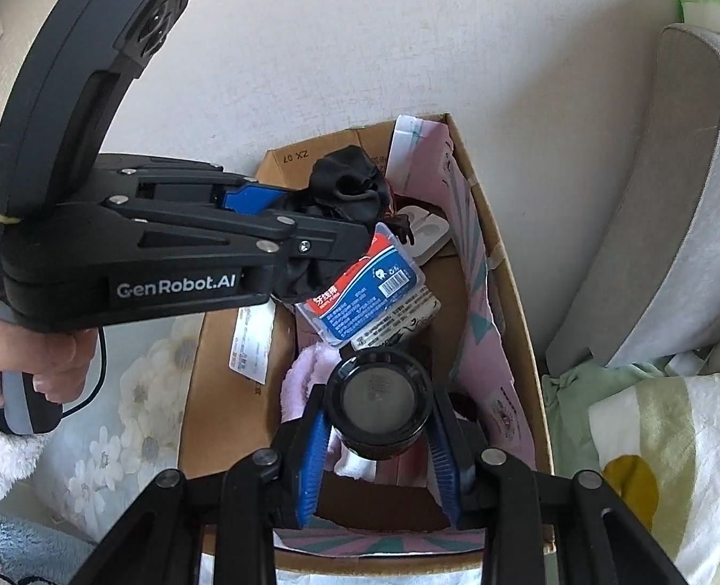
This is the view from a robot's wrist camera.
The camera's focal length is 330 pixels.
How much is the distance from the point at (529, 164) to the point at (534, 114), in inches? 2.2 inches
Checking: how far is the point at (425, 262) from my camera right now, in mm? 274 millimetres
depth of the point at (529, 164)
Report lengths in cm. 28.1 centimetres
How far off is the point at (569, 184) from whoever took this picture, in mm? 287 millimetres
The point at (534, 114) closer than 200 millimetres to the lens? no
